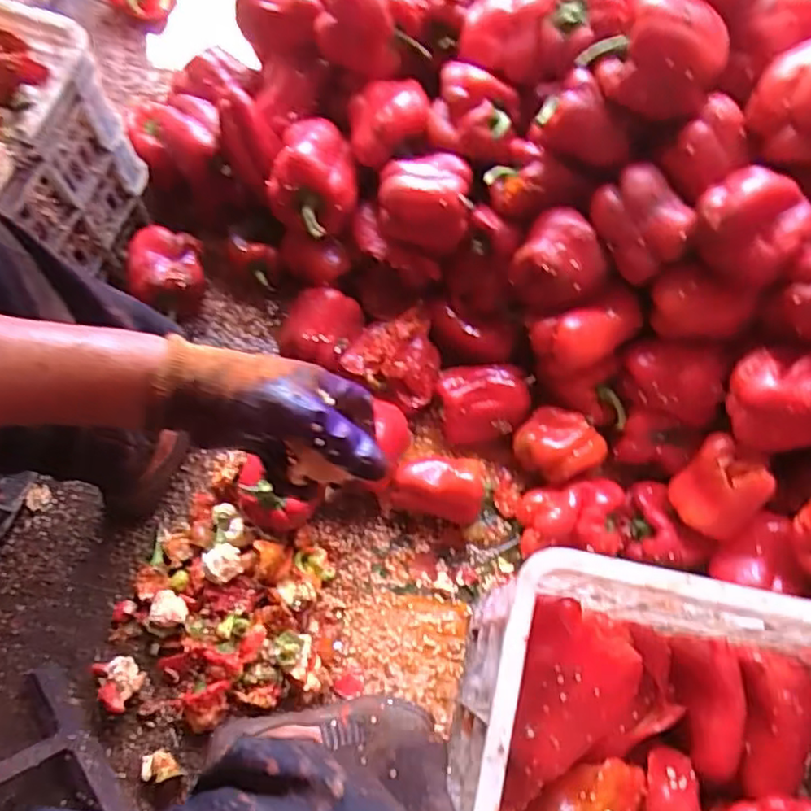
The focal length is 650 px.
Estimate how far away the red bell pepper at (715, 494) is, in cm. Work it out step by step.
Edges: (758, 456), (693, 532)
Real span ≈ 10.8 cm
Span in pixels = √((758 − 693)² + (532 − 456)²) = 100 px
Distance = focal length × real span / span in pixels = 650 × 10.8 / 100 = 70.2 cm
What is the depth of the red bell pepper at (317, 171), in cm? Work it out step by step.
Edges: (313, 118), (313, 239)
Real span ≈ 14.0 cm
Span in pixels = 239 − 118 = 121 px
Distance = focal length × real span / span in pixels = 650 × 14.0 / 121 = 75.2 cm
